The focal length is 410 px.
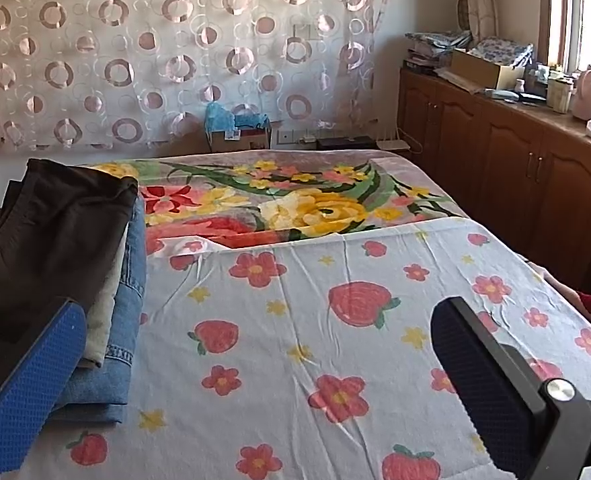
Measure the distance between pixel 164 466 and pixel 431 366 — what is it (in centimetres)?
26.7

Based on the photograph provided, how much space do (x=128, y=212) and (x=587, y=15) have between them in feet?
7.179

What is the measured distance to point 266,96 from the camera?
217.3 centimetres

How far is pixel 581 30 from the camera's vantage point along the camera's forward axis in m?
1.509

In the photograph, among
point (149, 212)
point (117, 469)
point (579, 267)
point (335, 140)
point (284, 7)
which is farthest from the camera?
point (335, 140)

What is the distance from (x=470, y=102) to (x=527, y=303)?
1614 mm

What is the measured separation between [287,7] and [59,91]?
130.0cm

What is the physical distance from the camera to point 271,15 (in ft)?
6.389

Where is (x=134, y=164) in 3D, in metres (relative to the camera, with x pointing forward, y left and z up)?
(1.491, 0.612, 0.281)

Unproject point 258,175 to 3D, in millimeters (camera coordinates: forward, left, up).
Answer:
(1450, 129, 227)

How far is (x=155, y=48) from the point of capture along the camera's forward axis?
1877mm

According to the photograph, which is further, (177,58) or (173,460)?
(177,58)

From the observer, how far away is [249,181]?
139.3 cm

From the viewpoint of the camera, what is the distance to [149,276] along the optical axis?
49.5 cm

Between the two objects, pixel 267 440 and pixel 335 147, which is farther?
pixel 335 147

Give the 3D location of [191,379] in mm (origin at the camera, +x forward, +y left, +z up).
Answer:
(372, 95, -134)

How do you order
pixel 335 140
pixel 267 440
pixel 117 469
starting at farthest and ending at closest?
pixel 335 140, pixel 267 440, pixel 117 469

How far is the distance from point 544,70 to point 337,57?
1136mm

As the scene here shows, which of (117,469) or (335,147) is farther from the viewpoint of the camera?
(335,147)

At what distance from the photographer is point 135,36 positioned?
1.815m

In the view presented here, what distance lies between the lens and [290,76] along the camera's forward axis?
2.145 meters

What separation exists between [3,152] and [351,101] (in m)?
2.051

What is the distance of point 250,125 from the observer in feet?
6.931
